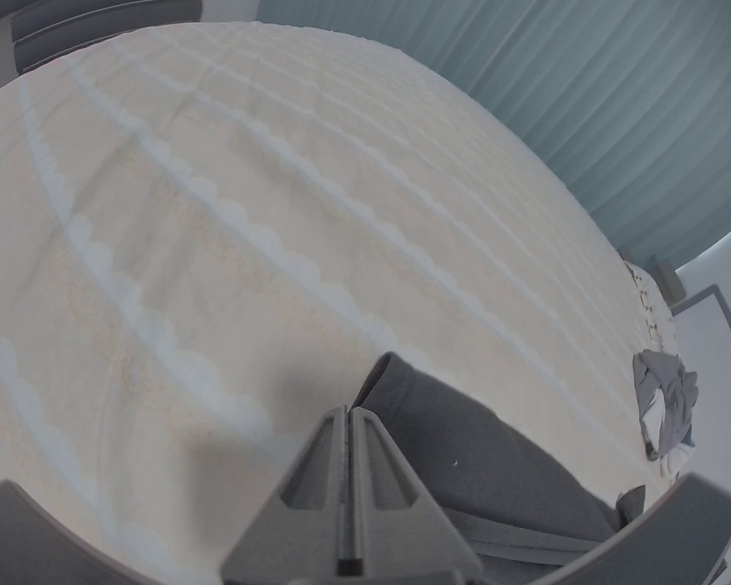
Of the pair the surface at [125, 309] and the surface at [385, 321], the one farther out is the surface at [385, 321].
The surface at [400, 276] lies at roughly 16.9cm from the camera.
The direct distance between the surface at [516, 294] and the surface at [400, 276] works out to 14.1cm.
